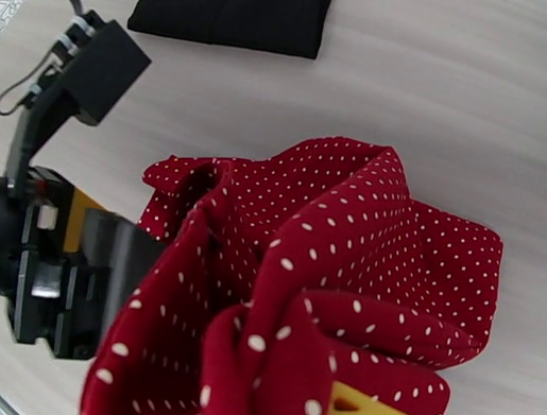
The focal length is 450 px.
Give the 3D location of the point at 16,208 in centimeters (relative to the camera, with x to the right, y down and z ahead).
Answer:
(-11.8, 0.2, 17.8)

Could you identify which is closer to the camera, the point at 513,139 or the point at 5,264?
the point at 5,264

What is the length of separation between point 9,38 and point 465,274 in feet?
2.186

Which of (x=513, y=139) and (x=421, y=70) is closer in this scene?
(x=513, y=139)

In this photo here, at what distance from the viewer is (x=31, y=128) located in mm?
181

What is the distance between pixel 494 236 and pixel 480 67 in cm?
17.7

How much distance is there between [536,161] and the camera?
35.5 centimetres

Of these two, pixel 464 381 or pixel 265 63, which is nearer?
pixel 464 381

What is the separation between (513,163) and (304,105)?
0.665 ft

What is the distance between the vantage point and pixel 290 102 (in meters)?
0.417

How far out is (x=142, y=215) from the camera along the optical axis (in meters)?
0.387

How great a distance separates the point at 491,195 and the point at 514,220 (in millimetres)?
30

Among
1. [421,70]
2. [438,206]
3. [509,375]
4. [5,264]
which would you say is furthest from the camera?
[421,70]

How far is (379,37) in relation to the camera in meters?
0.423

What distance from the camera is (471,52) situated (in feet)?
1.312

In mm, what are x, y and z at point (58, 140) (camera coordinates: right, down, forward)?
(-244, -71, 458)

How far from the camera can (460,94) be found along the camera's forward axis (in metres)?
0.388

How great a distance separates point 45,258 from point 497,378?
33.1cm

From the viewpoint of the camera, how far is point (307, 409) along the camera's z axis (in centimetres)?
6.7

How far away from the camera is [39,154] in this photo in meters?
0.458

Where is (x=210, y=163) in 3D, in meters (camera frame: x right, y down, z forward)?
(-0.054, -0.037, 0.380)

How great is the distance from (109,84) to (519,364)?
0.353 m

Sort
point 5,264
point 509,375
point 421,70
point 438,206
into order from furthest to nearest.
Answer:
point 421,70, point 438,206, point 509,375, point 5,264
